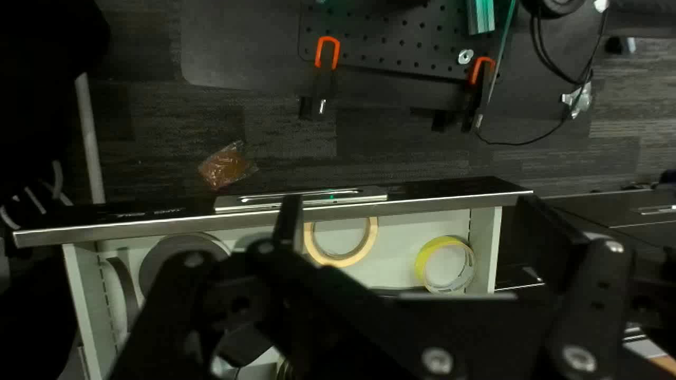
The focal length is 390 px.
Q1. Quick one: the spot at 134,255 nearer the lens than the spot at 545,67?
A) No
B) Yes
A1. B

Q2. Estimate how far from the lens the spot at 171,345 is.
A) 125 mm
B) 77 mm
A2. B

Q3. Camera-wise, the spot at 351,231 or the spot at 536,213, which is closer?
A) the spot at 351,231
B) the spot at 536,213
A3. B

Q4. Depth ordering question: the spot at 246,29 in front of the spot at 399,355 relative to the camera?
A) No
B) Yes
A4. A

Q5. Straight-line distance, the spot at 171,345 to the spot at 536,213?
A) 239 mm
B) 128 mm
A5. B

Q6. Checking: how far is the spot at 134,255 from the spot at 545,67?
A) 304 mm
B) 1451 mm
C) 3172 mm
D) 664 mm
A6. D

